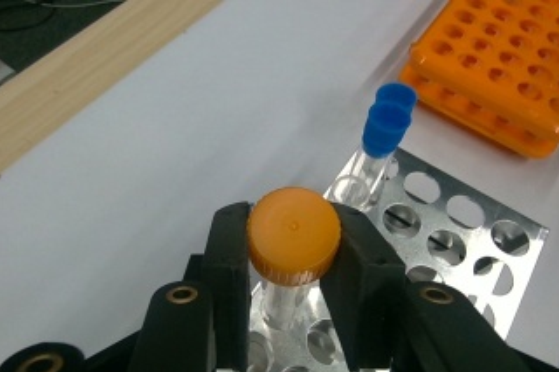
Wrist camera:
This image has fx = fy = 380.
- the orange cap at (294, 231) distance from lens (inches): 4
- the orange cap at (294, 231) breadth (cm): 2
